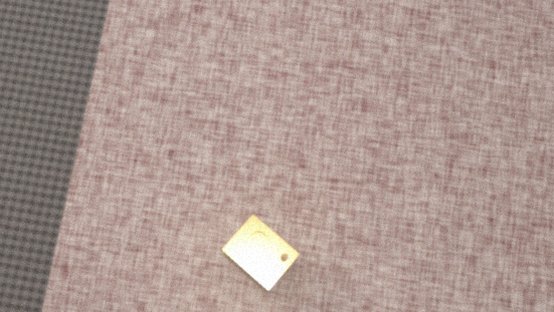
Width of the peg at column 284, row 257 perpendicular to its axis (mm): 8
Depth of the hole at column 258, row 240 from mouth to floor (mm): 11
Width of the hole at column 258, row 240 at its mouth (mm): 19
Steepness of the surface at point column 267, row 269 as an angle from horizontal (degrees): 0
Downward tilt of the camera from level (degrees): 78
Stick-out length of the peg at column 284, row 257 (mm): 15
